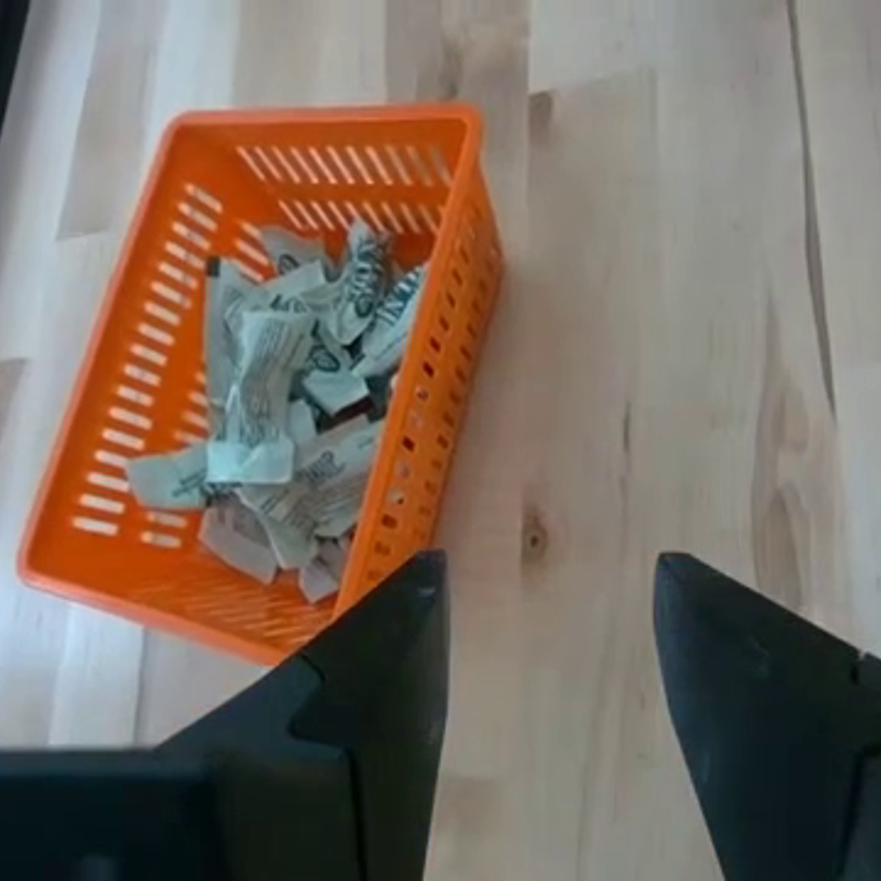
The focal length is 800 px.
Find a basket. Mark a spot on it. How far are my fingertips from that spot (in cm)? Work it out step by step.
Where the fingertips would meet: pixel (555, 587), depth ≈ 11.0 cm
Basket: pixel (304, 170), depth ≈ 25.2 cm
Forward = object depth - fingertip depth = 25.2 - 11.0 = 14.2 cm
Right of the fingertips ≈ -6.6 cm
Down from the fingertips ≈ -10.8 cm
Straight-line distance = √(forward² + right² + down²) = √(14.2² + (-6.6)² + (-10.8)²) = 19.0 cm
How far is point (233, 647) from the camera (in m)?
0.191
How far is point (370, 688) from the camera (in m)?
0.067
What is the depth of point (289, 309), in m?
0.258
